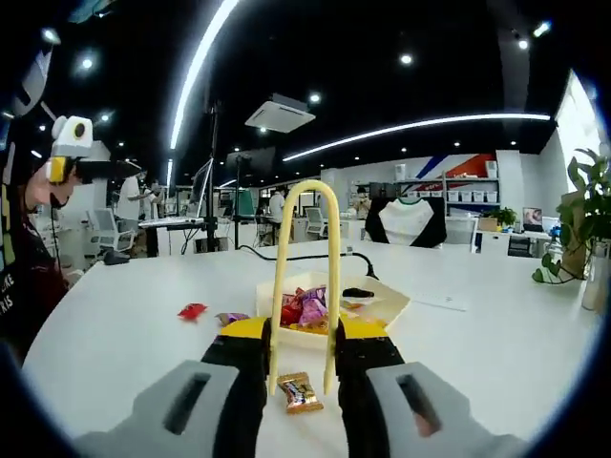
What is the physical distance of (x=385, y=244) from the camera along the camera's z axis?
929 millimetres

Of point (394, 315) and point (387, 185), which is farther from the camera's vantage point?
point (387, 185)

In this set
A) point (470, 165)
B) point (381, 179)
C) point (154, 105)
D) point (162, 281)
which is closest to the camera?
point (162, 281)

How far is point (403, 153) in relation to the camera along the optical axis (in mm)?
4608

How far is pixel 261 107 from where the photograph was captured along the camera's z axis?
2.592 meters

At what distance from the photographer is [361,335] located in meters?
0.083

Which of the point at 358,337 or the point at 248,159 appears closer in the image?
the point at 358,337

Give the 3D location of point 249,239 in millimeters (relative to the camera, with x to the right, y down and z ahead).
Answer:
(-571, 118, 2076)

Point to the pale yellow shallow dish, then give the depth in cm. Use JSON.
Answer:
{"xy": [396, 304], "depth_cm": 23.8}

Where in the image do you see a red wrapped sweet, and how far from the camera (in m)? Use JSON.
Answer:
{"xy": [192, 309], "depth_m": 0.225}

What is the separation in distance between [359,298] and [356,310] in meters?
0.021

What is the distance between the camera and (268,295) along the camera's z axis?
292 millimetres

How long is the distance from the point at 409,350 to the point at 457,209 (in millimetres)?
4672

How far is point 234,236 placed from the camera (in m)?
2.109

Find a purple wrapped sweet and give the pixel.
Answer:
[229, 318]

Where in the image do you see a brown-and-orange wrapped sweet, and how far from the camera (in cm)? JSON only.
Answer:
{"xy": [299, 391], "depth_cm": 11.3}

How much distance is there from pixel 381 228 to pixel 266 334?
1.051m

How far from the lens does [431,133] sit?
3.466m

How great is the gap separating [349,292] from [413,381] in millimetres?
253

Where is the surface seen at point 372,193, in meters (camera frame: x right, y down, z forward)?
(1.348, -0.677, 3.714)

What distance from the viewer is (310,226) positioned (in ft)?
13.235

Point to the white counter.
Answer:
[497, 343]
